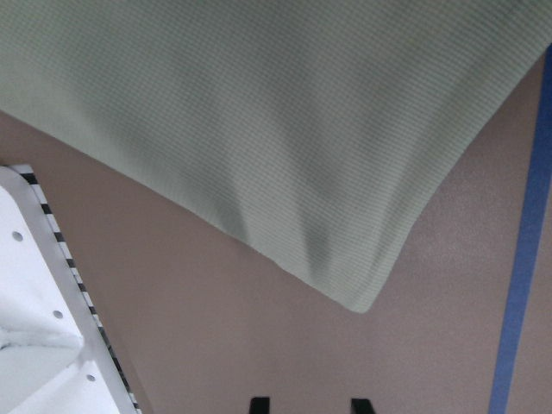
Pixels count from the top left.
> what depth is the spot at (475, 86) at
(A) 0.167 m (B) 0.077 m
A
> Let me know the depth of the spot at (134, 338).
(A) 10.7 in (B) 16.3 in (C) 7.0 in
A
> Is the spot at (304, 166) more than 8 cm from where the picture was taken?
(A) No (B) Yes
B
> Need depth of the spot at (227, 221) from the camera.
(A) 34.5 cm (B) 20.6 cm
B
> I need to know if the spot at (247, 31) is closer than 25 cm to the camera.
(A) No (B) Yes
B
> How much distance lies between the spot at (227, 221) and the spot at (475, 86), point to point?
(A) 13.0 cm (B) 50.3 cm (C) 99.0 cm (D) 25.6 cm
A
